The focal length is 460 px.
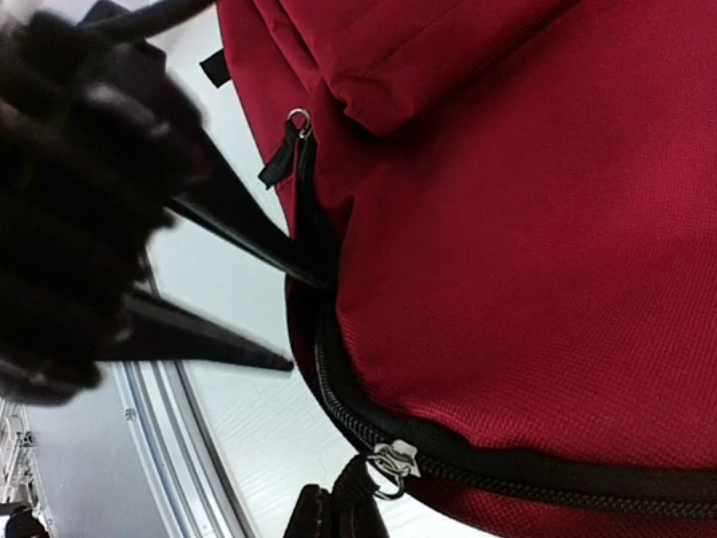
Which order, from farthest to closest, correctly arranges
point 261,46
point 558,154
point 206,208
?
1. point 261,46
2. point 558,154
3. point 206,208

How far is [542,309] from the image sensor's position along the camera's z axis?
112mm

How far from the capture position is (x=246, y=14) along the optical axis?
0.812 feet

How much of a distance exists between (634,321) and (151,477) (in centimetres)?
37.4

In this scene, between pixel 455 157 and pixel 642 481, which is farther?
pixel 455 157

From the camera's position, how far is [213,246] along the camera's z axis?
12.72 inches

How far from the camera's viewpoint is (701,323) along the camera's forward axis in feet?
0.278

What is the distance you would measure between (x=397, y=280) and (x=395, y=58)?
0.091 metres

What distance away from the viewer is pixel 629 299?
10.0 centimetres

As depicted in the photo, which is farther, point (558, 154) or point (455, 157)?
point (455, 157)

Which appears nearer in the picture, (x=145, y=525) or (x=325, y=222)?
(x=325, y=222)

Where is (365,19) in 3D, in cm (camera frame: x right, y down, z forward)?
(0.4, -10.8, 18.0)

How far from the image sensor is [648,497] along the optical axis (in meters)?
0.068

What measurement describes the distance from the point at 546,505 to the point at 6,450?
1065mm

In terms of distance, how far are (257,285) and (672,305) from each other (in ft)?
0.796

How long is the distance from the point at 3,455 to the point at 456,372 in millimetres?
1045

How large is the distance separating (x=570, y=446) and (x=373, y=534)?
42mm

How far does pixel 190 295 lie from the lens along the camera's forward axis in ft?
1.104

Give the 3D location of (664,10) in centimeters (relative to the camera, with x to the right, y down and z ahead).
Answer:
(10.9, -9.1, 12.0)

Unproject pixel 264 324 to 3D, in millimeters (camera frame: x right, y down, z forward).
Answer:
(-59, 35, 283)

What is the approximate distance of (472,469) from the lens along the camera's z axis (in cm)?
8.8

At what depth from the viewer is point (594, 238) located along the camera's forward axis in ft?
0.387

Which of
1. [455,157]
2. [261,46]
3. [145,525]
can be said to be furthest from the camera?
[145,525]
